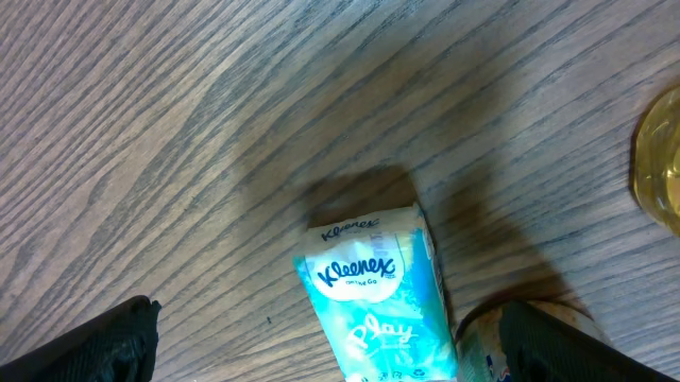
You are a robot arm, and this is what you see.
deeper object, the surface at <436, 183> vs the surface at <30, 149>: The surface at <30, 149>.
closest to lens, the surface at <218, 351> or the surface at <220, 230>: The surface at <220, 230>.
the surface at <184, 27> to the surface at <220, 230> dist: 0.09 metres.
